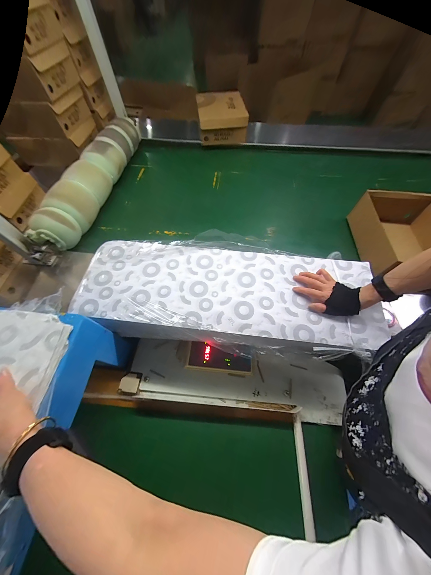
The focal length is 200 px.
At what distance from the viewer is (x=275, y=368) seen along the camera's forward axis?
56.3 cm

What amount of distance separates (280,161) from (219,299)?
91.8 cm

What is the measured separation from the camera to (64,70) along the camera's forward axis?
29.69 inches

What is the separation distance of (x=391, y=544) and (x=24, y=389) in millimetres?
455

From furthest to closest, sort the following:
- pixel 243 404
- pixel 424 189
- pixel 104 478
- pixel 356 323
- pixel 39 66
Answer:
pixel 424 189 → pixel 39 66 → pixel 243 404 → pixel 356 323 → pixel 104 478

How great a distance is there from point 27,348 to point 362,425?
511 millimetres

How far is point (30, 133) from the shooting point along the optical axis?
0.817m

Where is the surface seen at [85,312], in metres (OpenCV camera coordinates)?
(-0.322, 0.061, 0.484)

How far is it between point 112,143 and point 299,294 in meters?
0.987

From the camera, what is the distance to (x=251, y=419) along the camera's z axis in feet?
1.679

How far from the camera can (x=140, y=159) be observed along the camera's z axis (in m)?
1.095

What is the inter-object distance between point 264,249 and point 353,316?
0.291 metres

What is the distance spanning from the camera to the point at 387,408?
0.199 metres

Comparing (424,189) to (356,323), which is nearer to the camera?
(356,323)

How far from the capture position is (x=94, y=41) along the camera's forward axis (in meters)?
0.774

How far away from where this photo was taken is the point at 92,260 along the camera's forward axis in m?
0.565

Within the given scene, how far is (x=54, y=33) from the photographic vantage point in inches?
27.26

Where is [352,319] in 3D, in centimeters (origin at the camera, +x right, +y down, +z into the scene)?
(32.8, 7.7, 46.9)

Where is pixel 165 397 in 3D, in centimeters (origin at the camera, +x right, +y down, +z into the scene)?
(-13.6, 29.6, 53.0)

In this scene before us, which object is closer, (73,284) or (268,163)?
(73,284)

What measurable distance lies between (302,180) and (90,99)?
1.067 meters

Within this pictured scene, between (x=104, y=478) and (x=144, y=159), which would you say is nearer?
(x=104, y=478)

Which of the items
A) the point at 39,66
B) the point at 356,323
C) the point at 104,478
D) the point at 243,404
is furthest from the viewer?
the point at 39,66
